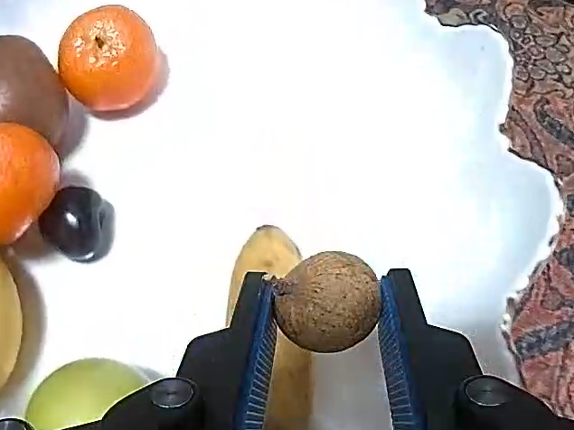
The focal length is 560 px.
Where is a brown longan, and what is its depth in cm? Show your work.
Location: (326, 301)
Opposite edges: (327, 251), (327, 353)
Apparent size = 353 - 251 = 102 px
Actual size ≈ 2.1 cm
Distance = focal length × actual size / apparent size = 560 × 2.1 / 102 = 11.5 cm
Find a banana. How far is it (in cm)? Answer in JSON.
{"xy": [287, 386], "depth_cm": 15.3}
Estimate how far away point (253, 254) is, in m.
0.186
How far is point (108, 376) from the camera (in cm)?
14.2
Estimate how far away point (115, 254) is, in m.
0.208
